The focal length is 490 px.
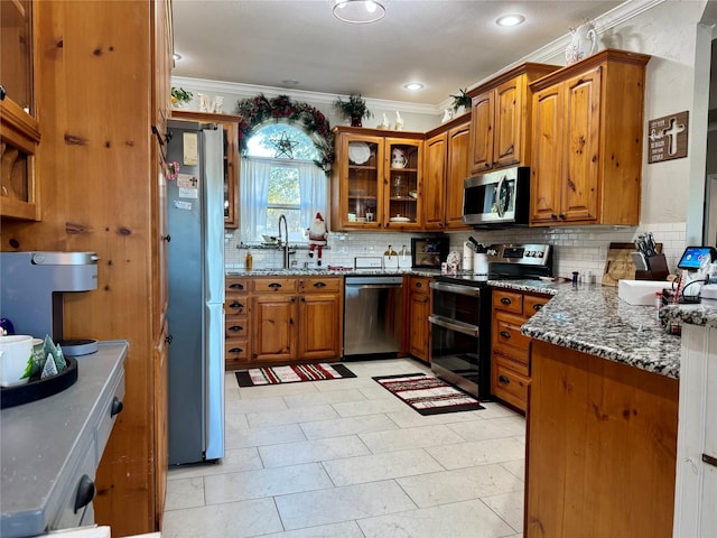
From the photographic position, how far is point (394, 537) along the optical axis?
2.00 m

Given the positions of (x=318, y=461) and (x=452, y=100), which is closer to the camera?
(x=318, y=461)

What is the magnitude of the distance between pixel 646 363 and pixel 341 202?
4245 mm

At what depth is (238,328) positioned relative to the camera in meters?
4.52

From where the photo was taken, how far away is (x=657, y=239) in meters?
3.11

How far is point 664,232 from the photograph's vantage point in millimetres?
3064

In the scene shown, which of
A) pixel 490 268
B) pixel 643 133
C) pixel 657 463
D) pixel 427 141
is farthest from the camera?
pixel 427 141

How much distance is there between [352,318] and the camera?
4852 millimetres

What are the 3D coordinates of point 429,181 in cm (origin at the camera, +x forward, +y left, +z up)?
(528, -77, 95)

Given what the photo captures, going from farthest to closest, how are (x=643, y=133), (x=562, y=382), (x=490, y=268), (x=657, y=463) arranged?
(x=490, y=268) → (x=643, y=133) → (x=562, y=382) → (x=657, y=463)

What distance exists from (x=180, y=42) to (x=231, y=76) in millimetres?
871

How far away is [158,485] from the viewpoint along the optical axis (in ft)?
5.62

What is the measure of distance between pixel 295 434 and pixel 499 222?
2.26 metres

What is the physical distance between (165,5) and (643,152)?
2.95m

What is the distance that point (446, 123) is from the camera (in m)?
4.91

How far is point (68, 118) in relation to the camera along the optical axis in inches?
60.6

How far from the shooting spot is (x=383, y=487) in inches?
95.3

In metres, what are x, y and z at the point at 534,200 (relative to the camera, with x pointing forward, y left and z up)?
(3.69, -1.34, 0.52)

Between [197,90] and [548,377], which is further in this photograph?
[197,90]

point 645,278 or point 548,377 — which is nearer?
point 548,377

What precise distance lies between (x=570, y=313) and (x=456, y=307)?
6.91 feet

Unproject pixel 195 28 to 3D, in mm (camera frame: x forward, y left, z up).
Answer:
(3762, 1259, 1856)

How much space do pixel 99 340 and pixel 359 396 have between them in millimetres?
2529
